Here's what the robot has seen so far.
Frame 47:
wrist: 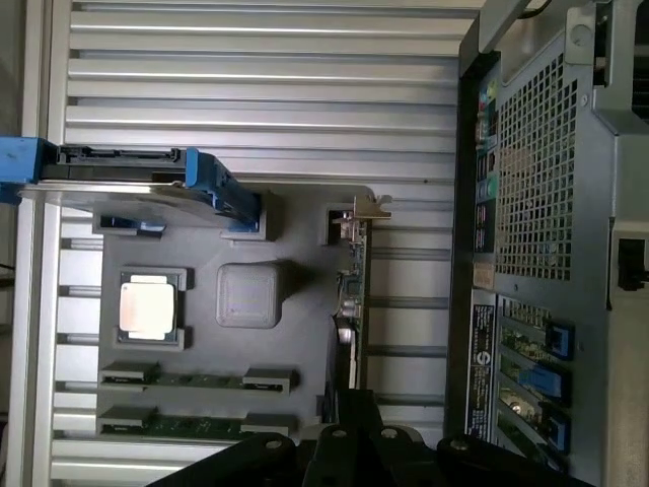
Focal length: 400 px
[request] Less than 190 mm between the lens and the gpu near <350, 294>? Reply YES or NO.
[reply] NO
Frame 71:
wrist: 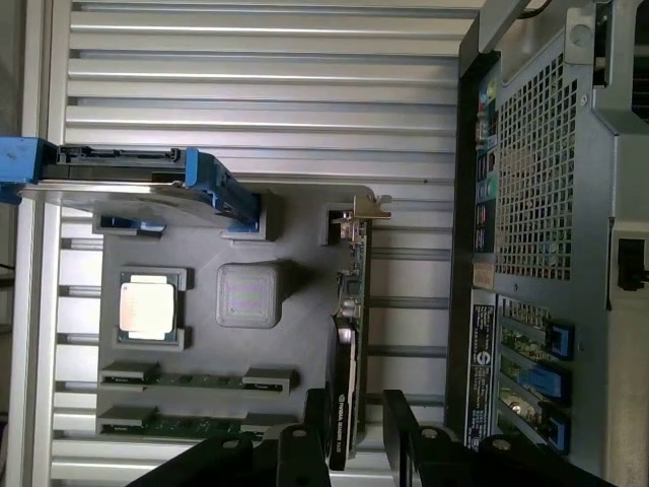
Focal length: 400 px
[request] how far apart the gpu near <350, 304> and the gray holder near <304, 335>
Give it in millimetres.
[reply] approximately 83 mm
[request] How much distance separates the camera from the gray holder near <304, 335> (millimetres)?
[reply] approximately 319 mm
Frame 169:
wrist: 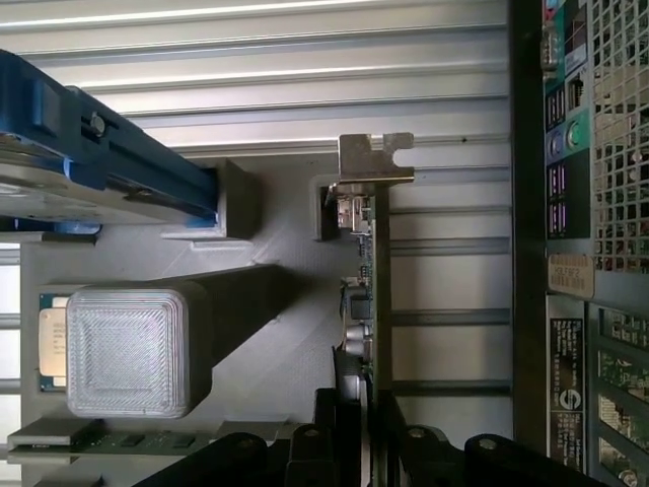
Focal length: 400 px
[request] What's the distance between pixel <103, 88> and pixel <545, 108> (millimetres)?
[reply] approximately 248 mm
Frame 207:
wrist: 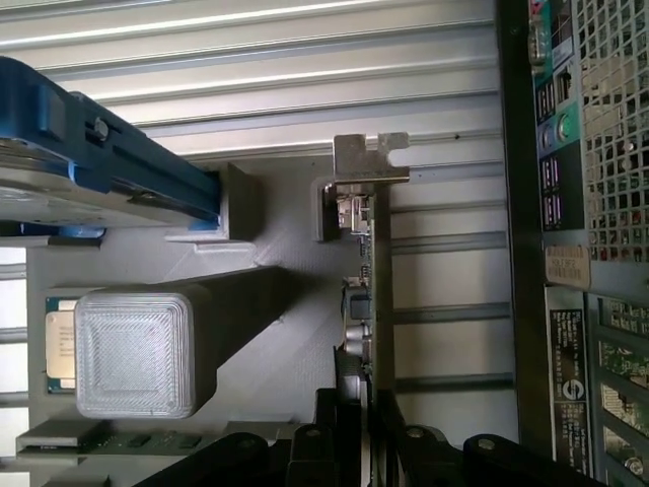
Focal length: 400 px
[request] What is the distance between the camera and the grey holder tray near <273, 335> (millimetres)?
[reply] approximately 227 mm
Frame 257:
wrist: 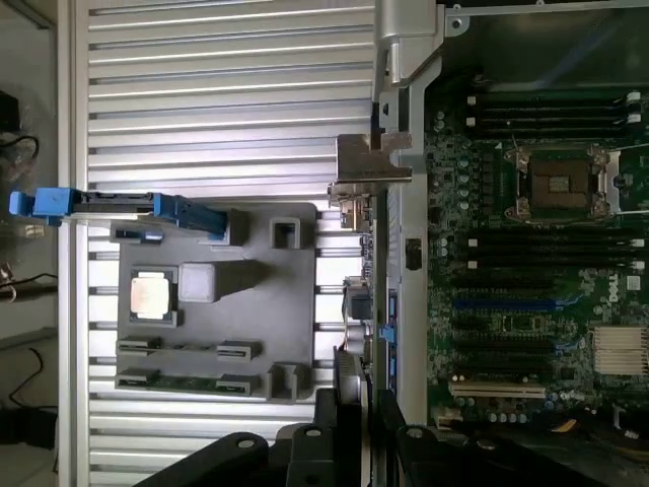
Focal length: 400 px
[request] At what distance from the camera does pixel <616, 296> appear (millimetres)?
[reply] approximately 379 mm
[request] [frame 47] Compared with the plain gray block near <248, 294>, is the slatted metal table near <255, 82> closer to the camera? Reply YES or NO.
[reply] NO
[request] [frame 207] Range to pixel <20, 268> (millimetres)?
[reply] approximately 247 mm
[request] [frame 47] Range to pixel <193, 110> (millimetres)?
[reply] approximately 330 mm
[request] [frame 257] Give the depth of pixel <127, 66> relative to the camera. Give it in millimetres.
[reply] approximately 451 mm
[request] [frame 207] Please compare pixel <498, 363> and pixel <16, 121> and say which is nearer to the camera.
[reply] pixel <16, 121>
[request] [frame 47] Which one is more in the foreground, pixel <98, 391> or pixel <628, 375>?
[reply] pixel <628, 375>
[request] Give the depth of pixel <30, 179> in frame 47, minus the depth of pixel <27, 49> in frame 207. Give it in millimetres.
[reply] -83 mm
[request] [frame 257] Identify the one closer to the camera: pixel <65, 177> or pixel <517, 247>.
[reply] pixel <517, 247>
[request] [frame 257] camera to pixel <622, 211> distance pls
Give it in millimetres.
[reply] approximately 373 mm
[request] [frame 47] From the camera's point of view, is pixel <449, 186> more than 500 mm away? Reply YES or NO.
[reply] NO
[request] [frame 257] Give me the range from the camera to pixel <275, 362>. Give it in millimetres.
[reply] approximately 423 mm
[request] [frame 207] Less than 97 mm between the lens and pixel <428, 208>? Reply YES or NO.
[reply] NO
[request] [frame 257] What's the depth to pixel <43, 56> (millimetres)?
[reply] approximately 1283 mm
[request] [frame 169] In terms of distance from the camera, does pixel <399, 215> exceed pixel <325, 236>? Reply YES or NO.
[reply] YES
